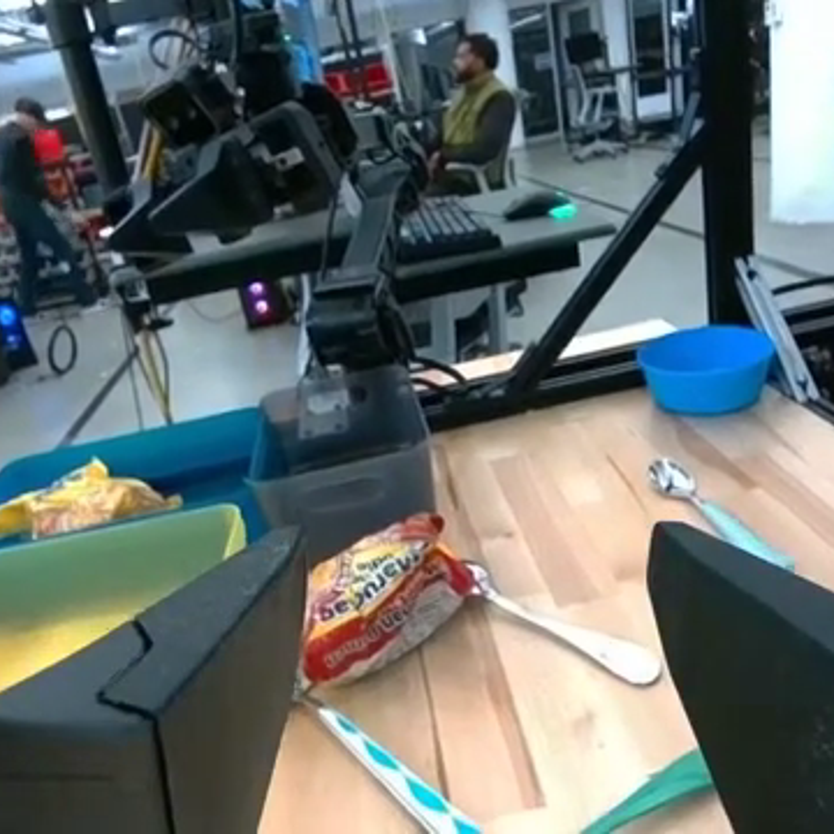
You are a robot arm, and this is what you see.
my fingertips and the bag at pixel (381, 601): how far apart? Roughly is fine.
approx. 33 centimetres
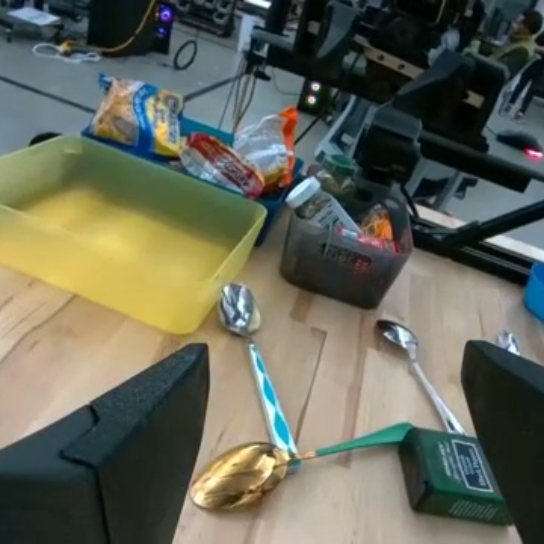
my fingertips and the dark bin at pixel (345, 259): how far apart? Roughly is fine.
approx. 42 centimetres
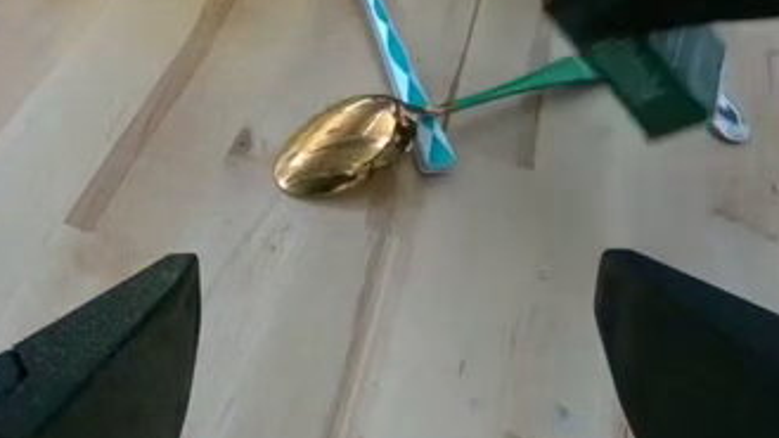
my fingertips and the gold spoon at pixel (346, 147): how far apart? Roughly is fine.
approx. 21 centimetres
